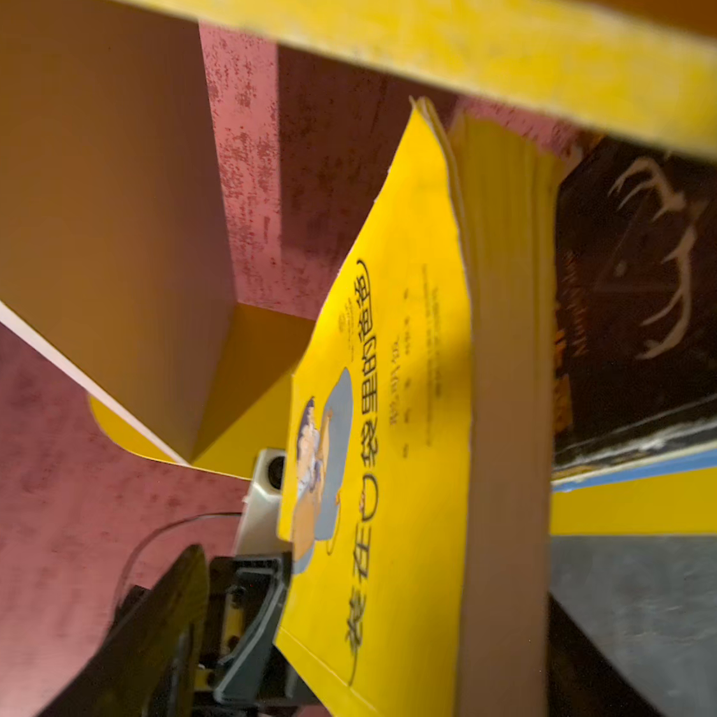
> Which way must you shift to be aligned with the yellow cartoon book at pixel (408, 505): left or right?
right
